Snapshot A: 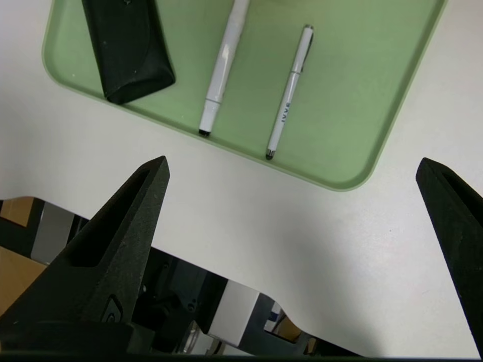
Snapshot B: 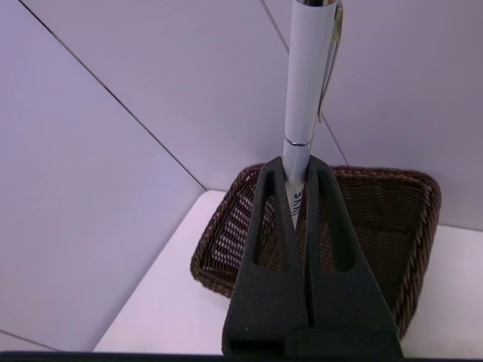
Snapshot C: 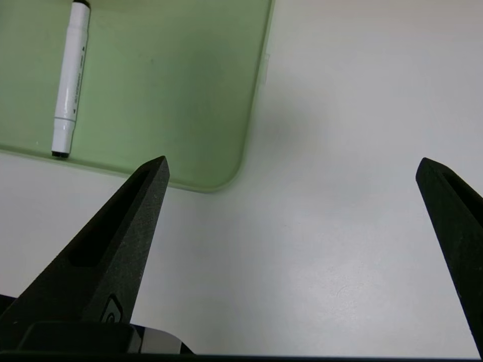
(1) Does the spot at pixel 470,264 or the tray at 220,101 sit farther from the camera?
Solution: tray at 220,101
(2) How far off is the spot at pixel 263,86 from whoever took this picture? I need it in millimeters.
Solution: 313
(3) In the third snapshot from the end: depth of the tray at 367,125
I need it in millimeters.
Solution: 331
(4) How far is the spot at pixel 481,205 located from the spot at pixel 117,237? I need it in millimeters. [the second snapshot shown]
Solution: 589
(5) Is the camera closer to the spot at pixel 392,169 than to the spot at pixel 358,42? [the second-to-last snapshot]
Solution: No.
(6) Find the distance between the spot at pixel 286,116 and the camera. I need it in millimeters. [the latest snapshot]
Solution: 310
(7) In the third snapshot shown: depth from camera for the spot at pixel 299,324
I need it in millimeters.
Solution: 306
